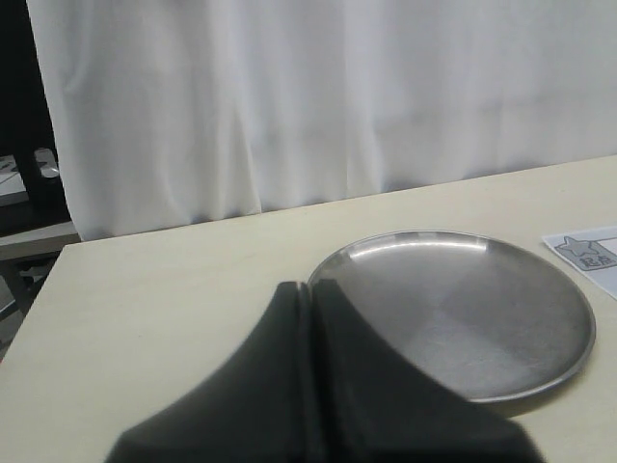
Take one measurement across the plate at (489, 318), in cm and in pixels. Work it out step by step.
Physical size ≈ 24.7 cm
Edges: (367, 238), (572, 374)
Size in pixels = √((572 − 367)² + (374 − 238)²) = 246 px
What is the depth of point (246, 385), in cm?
7.0
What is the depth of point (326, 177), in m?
0.705
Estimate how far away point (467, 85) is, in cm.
68.1
